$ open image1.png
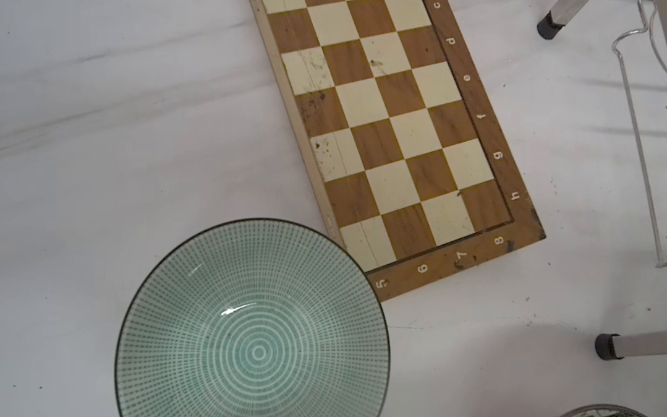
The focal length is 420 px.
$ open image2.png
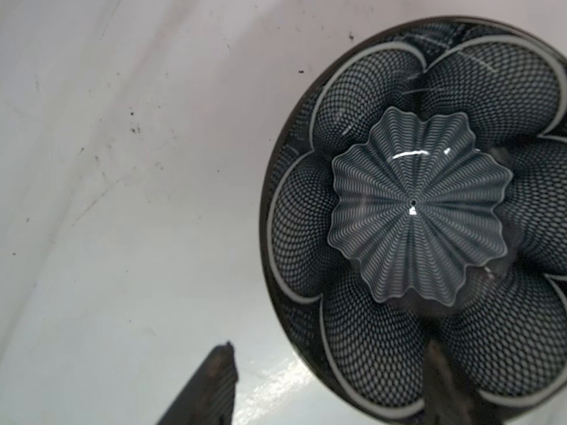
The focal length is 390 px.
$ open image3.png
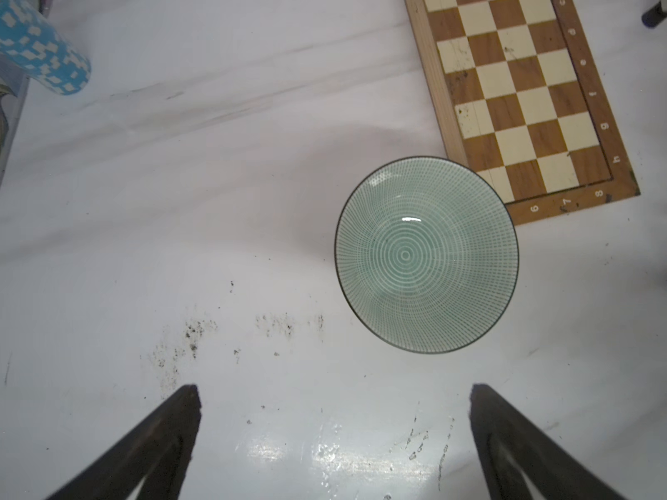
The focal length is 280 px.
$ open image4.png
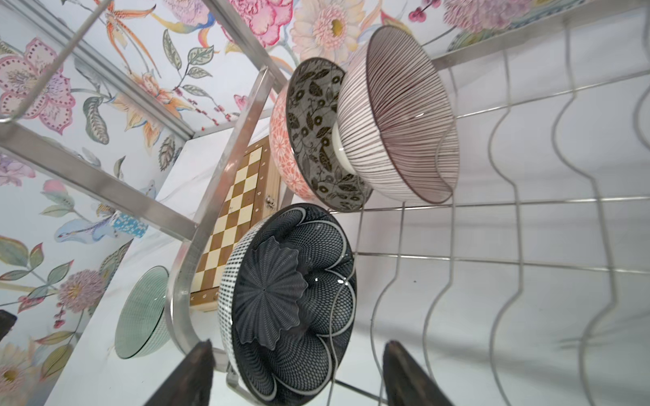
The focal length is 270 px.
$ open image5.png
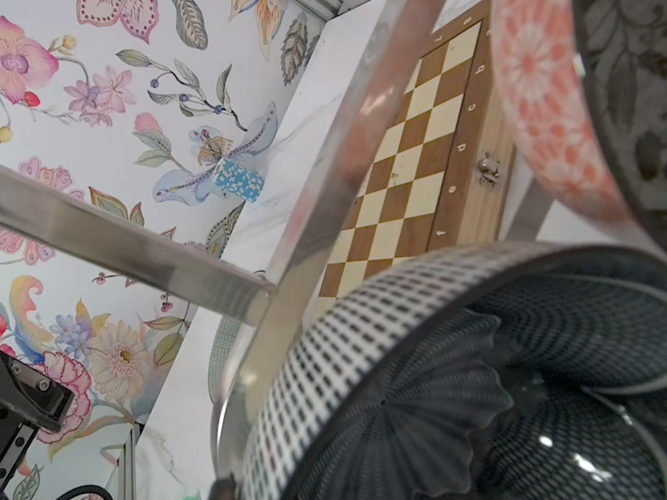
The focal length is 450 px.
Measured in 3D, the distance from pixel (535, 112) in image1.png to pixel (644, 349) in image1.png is 17 centimeters.
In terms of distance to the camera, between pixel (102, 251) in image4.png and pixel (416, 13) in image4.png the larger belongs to pixel (102, 251) in image4.png.
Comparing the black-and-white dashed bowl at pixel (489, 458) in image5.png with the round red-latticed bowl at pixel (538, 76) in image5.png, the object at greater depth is the black-and-white dashed bowl.
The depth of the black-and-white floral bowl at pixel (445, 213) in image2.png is 16 centimeters.
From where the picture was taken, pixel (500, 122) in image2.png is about 14 centimeters away.
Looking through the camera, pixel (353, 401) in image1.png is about 19 centimeters away.
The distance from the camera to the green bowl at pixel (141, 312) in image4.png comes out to 38 centimeters.
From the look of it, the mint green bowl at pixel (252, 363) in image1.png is 22 centimeters from the camera.
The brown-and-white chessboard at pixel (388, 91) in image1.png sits 26 centimeters from the camera.
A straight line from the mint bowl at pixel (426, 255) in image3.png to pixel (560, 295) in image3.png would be 12 centimeters long.
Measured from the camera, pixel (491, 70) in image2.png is 12 centimeters away.
